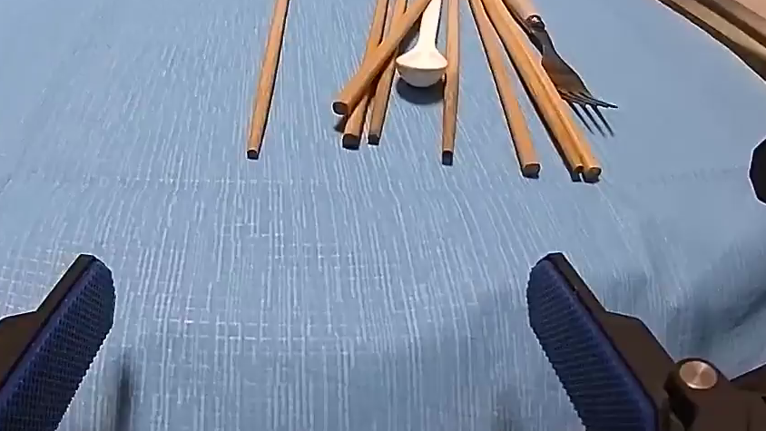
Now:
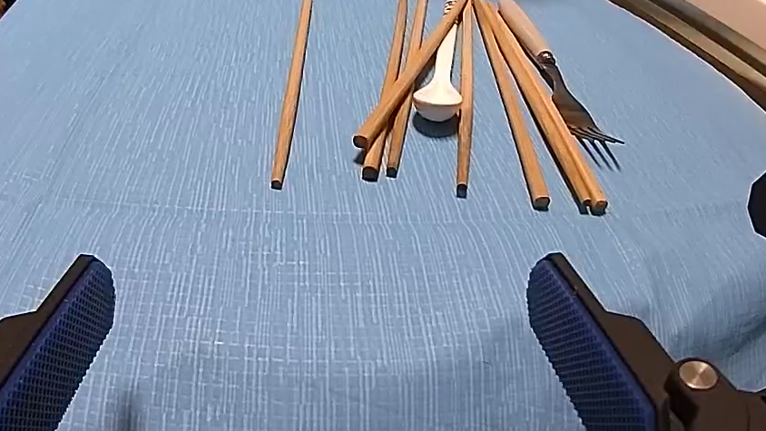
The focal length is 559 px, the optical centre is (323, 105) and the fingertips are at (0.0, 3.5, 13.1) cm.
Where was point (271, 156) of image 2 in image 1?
[247, 125]
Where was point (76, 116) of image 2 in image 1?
[47, 89]
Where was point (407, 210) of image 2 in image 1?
[388, 178]
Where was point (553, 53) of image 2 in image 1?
[541, 18]
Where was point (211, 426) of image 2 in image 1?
[181, 410]
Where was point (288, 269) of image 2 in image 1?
[262, 242]
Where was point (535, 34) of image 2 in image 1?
out of view
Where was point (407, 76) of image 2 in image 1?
[390, 41]
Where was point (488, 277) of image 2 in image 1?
[475, 247]
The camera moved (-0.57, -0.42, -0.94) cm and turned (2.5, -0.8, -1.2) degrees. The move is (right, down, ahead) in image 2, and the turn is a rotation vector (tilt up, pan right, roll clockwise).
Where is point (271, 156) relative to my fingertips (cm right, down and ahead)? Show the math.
Match in image 1: (247, 125)
Lens distortion: small
With the camera's turn undone = (247, 125) rotated by (-2.5, 0.8, 1.2) degrees = (254, 148)
Shift in x = 254 - 271 = -17 px
Pixels from centre = 254 - 323 = -69 px
Depth = (focal length * move right - pixels from centre * move ahead) / shift = (559 * (-0.57) - (-69) * (-0.94)) / (-17) = (-318.63 - 64.86) / (-17) = -383.49 / (-17) = 22.6 cm
Right of the camera = (x - centre x) * depth / focal length = (271 - 323) * 22.6 / 559 = -2.1 cm
Down from the camera = (y - centre y) * depth / focal length = (156 - 105) * 22.6 / 559 = 2.1 cm
From the fingertips = (right, down, depth) - fingertips = (-2.1, 2.1, 22.6) - (0.0, 3.5, 13.1) = (-2.1, -1.4, 9.5) cm
Between the fingers? no
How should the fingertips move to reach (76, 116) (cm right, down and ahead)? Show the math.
Match in image 1: (47, 89)
Lens distortion: too large to triangulate
Estimated depth ~ 23.7 cm
Right of the camera ~ -11.2 cm
Down from the camera ~ 0.5 cm
From the fingertips = (right, down, depth) - fingertips = (-11.2, 0.5, 23.7) - (0.0, 3.5, 13.1) = (-11.2, -3.0, 10.6) cm
Between the fingers? no
